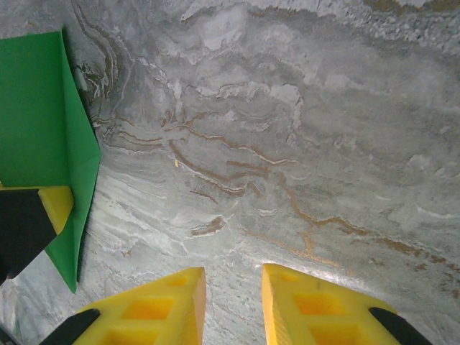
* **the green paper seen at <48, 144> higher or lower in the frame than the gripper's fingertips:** higher
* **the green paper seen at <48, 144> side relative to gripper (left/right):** left
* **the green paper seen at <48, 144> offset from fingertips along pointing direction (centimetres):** 13.4
